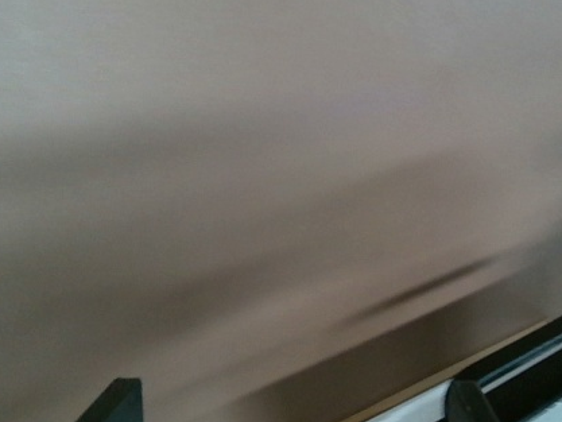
Q1. What is the depth value of the surface at (x=205, y=255)?
A1. It's about 36.2 cm away.

Q2. is the surface at (x=332, y=328) more distant from the lens than the surface at (x=528, y=262)
A2. no

Q3. how far is it the surface at (x=375, y=49) to the surface at (x=229, y=105)
A3. It comes to 12.1 cm.

Q4. how far away is the surface at (x=27, y=344) from the camera in this shot
A4. Approximately 32.9 cm.

